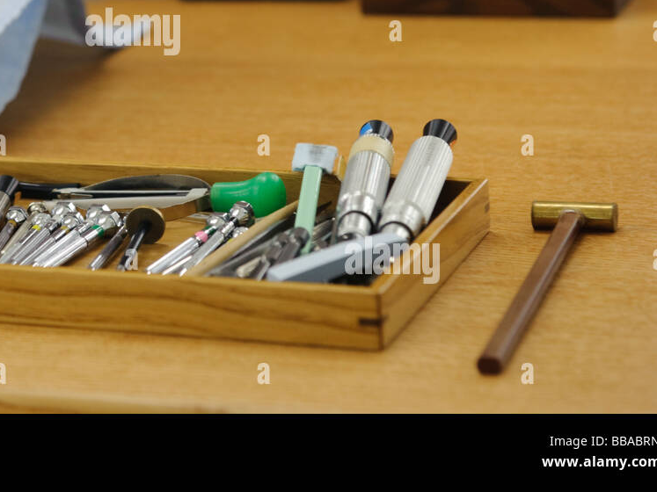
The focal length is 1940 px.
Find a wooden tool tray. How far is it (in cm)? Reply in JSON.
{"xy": [72, 283], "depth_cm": 77.3}
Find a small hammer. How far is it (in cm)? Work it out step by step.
Location: (543, 271)
Opposite edges: (483, 372), (583, 203)
Apparent size = √((583 − 483)² + (372 − 203)²) = 196 px
Real size ≈ 8.1 cm
Distance from the camera = focal length × real size ÷ apparent size = 1940 × 8.1 ÷ 196 = 80.2 cm
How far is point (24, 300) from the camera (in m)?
0.781
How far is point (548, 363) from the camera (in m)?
0.734
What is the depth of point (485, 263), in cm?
81.8
